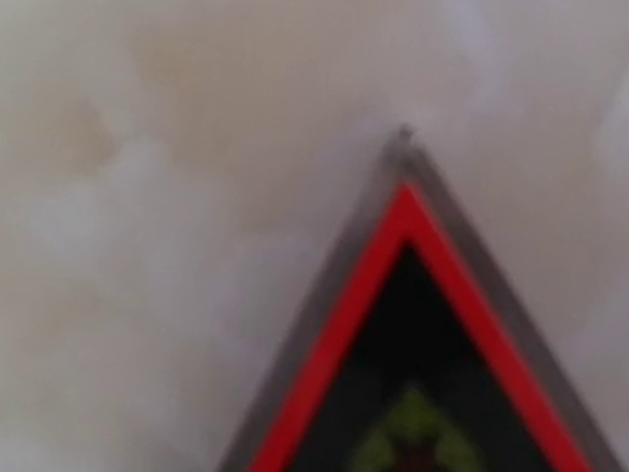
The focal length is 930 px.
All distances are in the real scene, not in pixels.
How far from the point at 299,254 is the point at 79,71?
2.9 centimetres

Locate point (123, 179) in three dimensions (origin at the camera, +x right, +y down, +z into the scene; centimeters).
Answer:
(-1.9, -0.6, 9.4)

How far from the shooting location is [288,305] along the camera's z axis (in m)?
0.093

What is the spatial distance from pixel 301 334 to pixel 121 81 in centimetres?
3.1

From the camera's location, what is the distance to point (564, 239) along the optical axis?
8.9 cm

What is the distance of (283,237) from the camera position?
0.092 m

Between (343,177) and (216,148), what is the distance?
0.013 m

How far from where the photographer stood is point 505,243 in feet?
0.295

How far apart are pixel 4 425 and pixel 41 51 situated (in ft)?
0.129

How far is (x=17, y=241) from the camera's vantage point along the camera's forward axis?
96 millimetres

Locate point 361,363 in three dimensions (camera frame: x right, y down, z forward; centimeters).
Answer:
(0.4, 1.1, 8.1)

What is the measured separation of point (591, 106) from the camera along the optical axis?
0.290 feet

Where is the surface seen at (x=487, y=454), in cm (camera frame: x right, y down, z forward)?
(1.5, 2.0, 8.1)

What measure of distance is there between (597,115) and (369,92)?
2.3cm

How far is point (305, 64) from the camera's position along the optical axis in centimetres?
9.1

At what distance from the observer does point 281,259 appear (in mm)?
92

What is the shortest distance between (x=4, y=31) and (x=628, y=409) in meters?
0.075

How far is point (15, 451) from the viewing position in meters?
0.097
